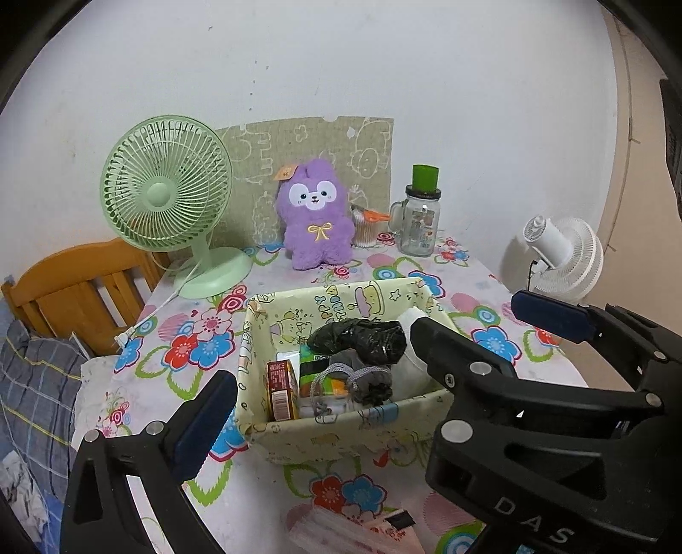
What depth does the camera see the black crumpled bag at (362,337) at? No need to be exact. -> 232 mm
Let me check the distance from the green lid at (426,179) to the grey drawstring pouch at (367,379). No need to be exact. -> 390 mm
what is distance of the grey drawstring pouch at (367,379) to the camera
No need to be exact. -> 230 mm
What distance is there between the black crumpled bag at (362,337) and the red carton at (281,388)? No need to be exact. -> 87 mm
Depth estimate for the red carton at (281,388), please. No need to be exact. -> 223 mm
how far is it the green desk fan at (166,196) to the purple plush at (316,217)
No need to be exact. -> 264 mm
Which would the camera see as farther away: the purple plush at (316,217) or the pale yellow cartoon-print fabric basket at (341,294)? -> the purple plush
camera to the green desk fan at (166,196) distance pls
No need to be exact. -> 276 mm
